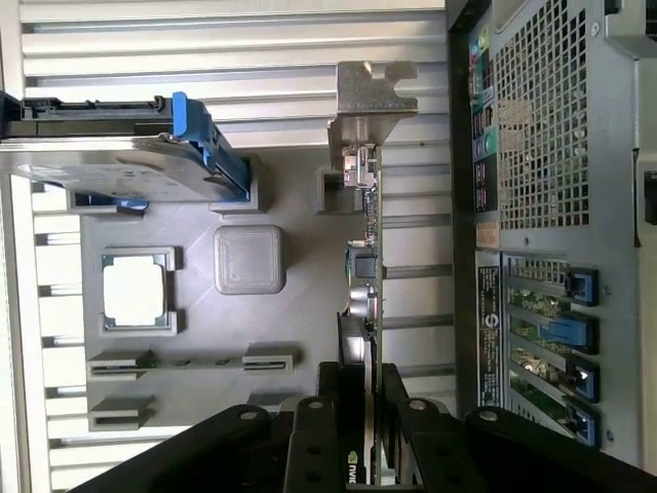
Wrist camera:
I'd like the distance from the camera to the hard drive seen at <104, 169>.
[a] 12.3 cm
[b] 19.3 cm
b
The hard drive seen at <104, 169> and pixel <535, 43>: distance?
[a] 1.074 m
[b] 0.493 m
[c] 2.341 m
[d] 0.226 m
d
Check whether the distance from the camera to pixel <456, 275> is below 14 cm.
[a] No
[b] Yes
a
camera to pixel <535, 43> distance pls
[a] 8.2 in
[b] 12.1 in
a
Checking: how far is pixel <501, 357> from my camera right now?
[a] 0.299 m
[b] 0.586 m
a
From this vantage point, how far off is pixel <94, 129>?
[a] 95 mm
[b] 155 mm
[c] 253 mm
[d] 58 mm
b
